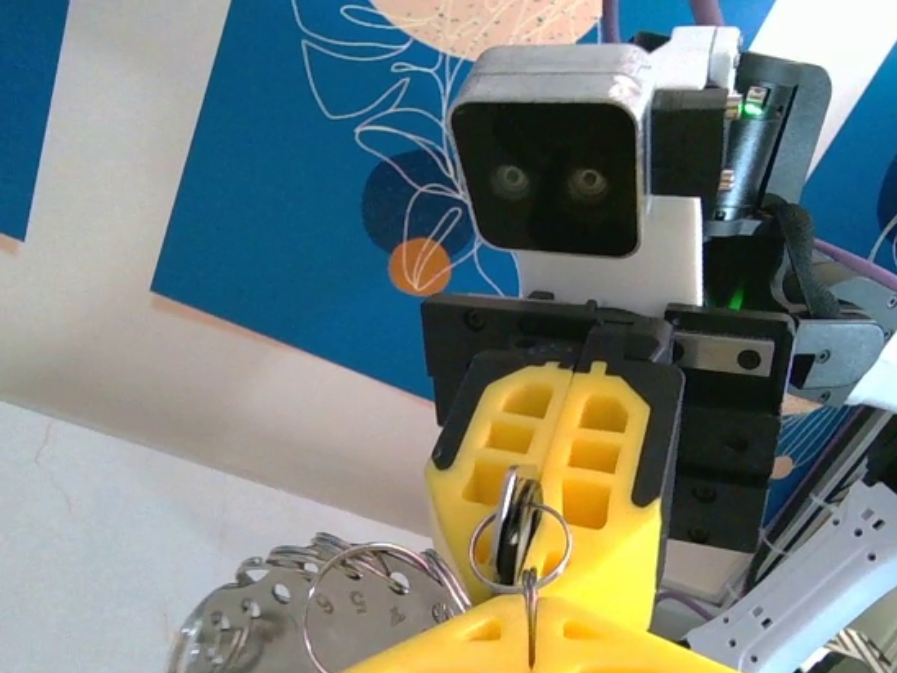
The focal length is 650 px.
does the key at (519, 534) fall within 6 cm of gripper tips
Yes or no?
yes

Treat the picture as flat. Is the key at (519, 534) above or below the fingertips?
above

